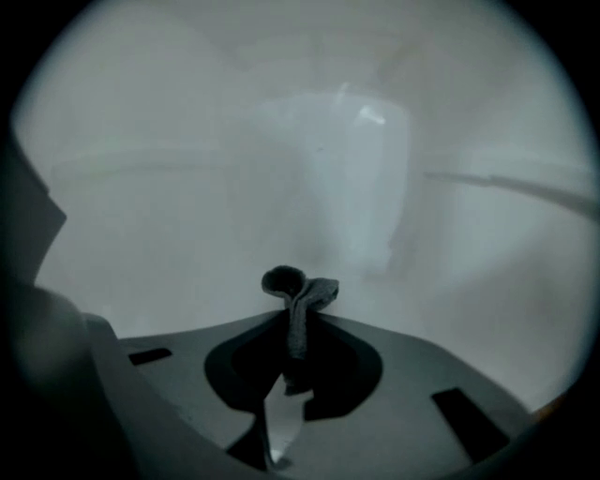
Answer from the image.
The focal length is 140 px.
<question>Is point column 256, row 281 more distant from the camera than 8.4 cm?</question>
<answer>Yes.</answer>
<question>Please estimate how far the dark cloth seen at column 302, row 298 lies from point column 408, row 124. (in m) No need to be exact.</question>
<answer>0.19</answer>
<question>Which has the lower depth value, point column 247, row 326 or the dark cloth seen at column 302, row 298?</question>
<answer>point column 247, row 326</answer>
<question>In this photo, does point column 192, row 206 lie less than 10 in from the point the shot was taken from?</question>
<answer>Yes.</answer>
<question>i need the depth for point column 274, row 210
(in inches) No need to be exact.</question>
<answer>5</answer>
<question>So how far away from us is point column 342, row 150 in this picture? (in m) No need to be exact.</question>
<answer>0.11</answer>
